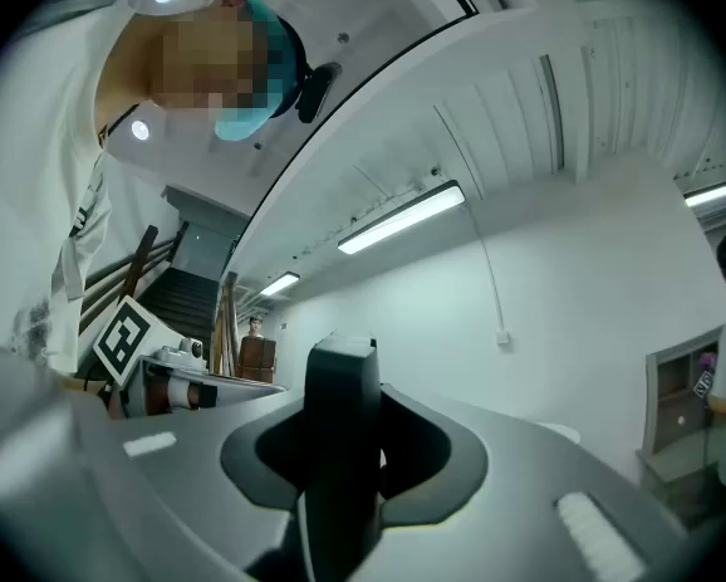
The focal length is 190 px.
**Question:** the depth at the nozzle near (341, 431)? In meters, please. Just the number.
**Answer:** 0.06

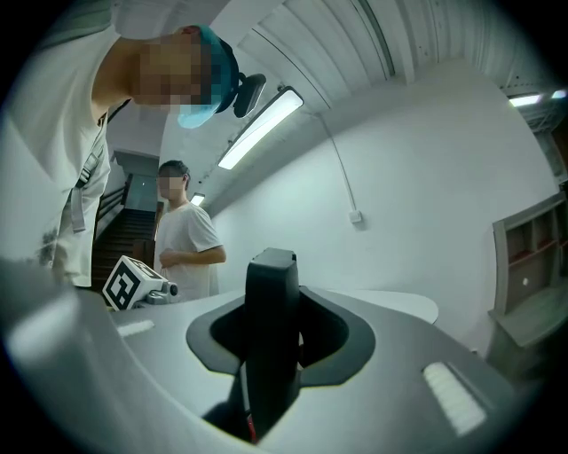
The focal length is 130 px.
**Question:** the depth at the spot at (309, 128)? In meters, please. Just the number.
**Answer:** 1.42

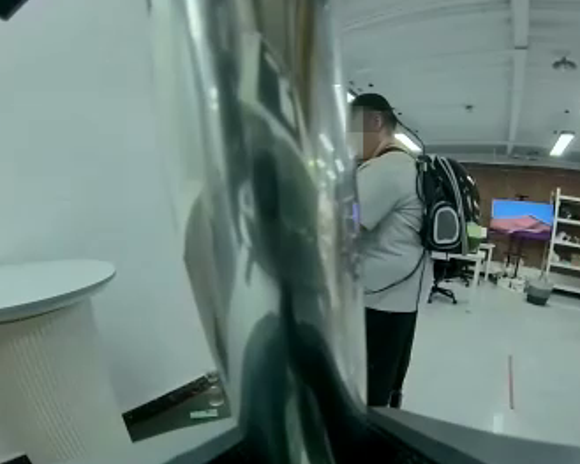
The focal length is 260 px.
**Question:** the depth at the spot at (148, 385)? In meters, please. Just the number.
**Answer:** 0.96

